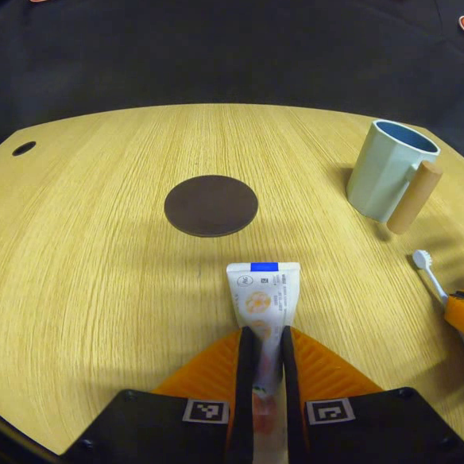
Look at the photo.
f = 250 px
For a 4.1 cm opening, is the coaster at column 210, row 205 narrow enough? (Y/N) N.
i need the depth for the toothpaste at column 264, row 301 The toothpaste at column 264, row 301 sits about 13.4 cm away.
